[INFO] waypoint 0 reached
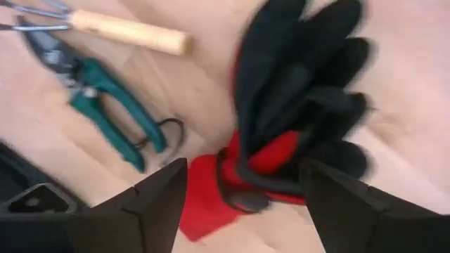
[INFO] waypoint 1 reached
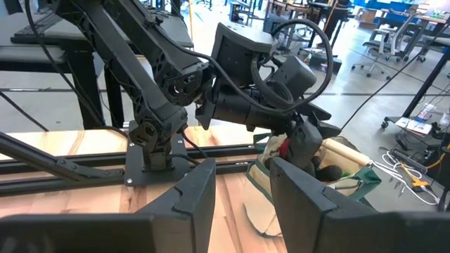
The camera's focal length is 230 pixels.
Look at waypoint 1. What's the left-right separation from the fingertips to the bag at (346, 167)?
0.195m right.
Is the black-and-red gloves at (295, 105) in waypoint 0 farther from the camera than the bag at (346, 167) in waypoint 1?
Nope.
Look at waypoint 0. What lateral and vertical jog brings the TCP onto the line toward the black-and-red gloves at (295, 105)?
0.032m right, then 0.020m up.
